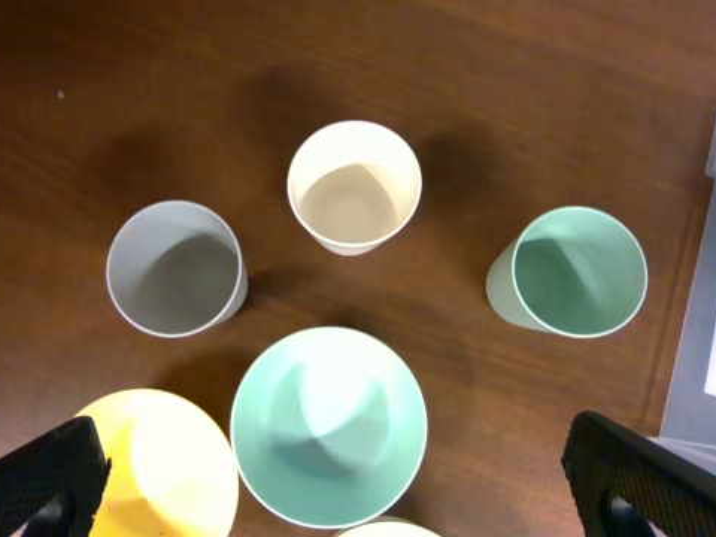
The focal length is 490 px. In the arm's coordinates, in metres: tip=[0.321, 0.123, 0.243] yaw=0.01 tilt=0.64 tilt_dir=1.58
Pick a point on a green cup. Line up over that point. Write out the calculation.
Green cup: pixel (330, 418)
Going straight down, the gripper lands at: (336, 382)
Error right in the picture ~ -0.004 m
Error up in the picture ~ -0.025 m
Picture right, in the arm's axes = (cos(yaw), sin(yaw)) = (cos(0.01), sin(0.01)) = (1.000, 0.010)
Picture up, in the arm's axes = (-sin(yaw), cos(yaw)) = (-0.010, 1.000)
Move = error right * picture right + error up * picture up = -0.004 * (1.000, 0.010) + (-0.025) * (-0.010, 1.000) = (-0.004, -0.025) m
New position = tip + move = (0.321, 0.123) + (-0.004, -0.025) = (0.317, 0.098) m
Distance to move = sqrt((-0.004)**2 + (-0.025)**2) = 0.025 m
Lined up to begin with (within 0.02 m)? 0.025 >= 0.02, so no
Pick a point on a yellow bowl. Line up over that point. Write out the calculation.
Yellow bowl: pixel (170, 494)
Going straight down, the gripper lands at: (336, 382)
Error right in the picture ~ -0.114 m
Error up in the picture ~ -0.078 m
Picture right, in the arm's axes = (cos(yaw), sin(yaw)) = (cos(0.01), sin(0.01)) = (1.000, 0.010)
Picture up, in the arm's axes = (-sin(yaw), cos(yaw)) = (-0.010, 1.000)
Move = error right * picture right + error up * picture up = -0.114 * (1.000, 0.010) + (-0.078) * (-0.010, 1.000) = (-0.113, -0.079) m
New position = tip + move = (0.321, 0.123) + (-0.113, -0.079) = (0.208, 0.044) m
Distance to move = sqrt((-0.113)**2 + (-0.079)**2) = 0.138 m
Lined up to begin with (within 0.02 m)? 0.138 >= 0.02, so no
